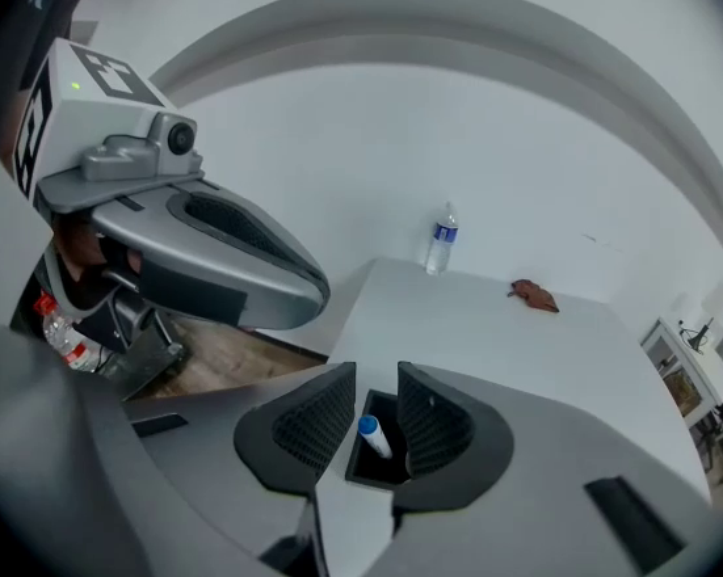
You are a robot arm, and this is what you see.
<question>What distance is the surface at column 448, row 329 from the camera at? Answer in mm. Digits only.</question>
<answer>395</answer>
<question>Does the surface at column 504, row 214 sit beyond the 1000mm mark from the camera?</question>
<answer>No.</answer>
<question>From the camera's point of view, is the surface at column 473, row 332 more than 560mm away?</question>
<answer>No.</answer>
